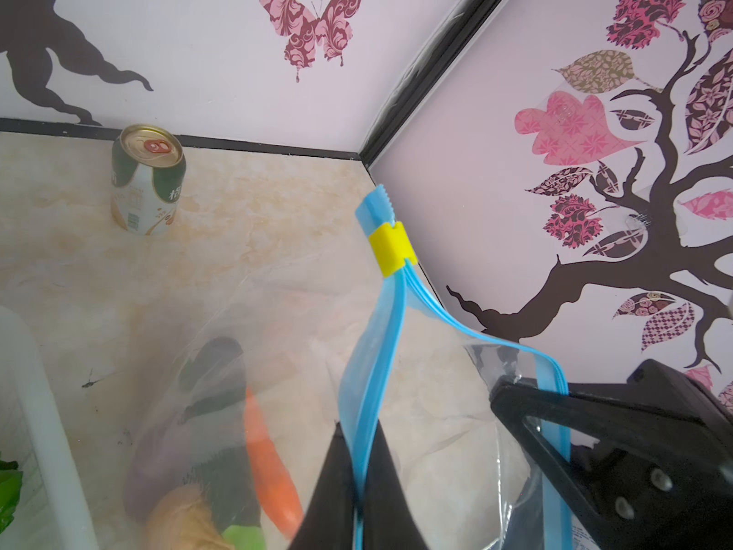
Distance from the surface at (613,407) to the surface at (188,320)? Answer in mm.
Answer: About 385 mm
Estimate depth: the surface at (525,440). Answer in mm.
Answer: About 157 mm
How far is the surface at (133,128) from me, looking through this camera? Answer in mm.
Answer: About 295 mm
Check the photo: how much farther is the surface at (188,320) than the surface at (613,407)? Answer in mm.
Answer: About 213 mm
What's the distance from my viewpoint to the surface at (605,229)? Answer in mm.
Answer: About 515 mm
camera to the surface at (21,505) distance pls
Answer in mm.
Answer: About 226 mm
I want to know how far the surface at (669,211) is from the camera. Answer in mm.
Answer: About 462 mm
